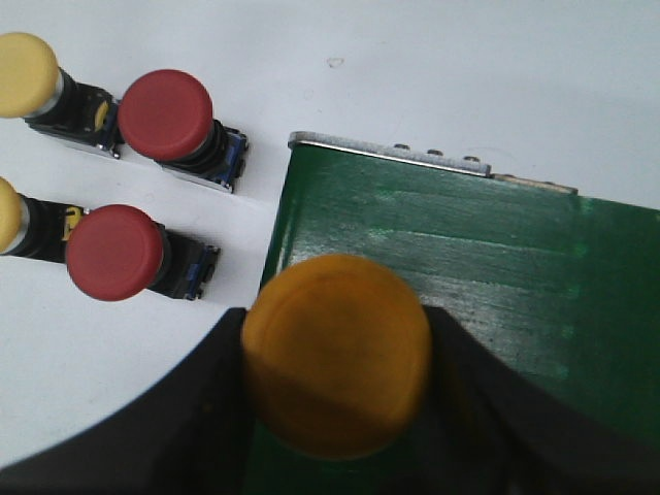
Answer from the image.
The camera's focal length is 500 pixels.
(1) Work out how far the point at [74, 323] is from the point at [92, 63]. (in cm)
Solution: 14.7
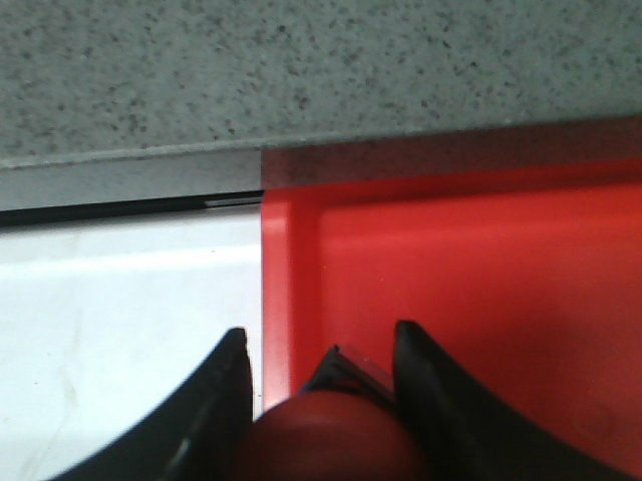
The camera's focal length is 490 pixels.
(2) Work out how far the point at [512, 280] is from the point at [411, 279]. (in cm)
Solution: 4.6
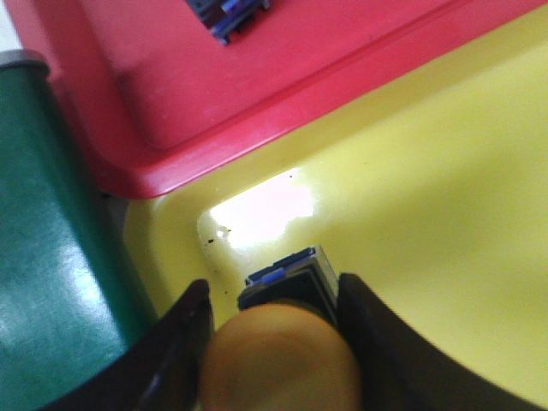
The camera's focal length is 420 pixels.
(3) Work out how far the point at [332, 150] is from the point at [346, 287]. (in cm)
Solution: 10.9
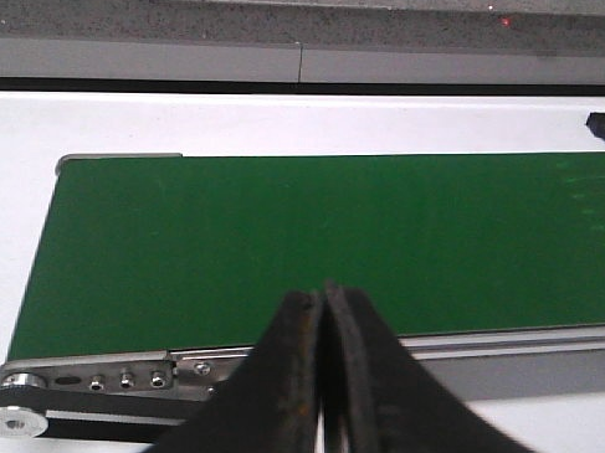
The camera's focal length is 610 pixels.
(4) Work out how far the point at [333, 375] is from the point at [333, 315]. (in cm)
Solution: 1.0
